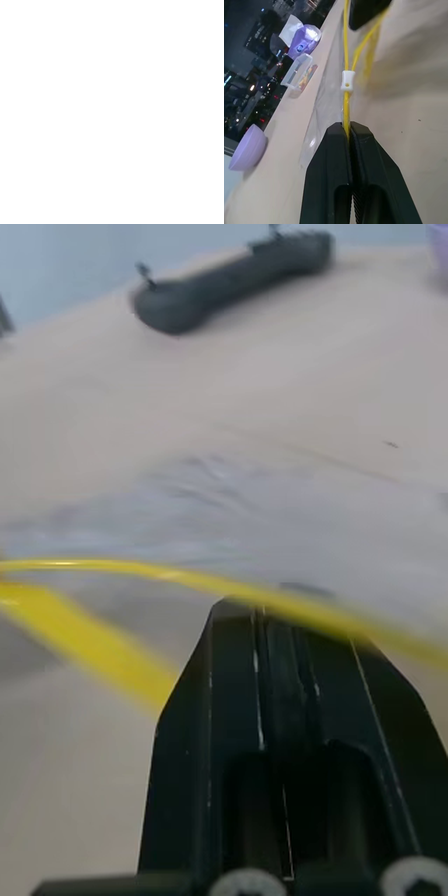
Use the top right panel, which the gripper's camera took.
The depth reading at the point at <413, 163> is 135 mm.
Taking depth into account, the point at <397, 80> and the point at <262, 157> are 413 mm apart.
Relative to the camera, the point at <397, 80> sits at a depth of 196 mm.
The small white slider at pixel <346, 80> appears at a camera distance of 97 mm.
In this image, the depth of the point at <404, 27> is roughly 239 mm.
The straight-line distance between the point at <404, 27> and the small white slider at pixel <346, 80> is 188 mm.
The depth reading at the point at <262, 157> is 479 mm.
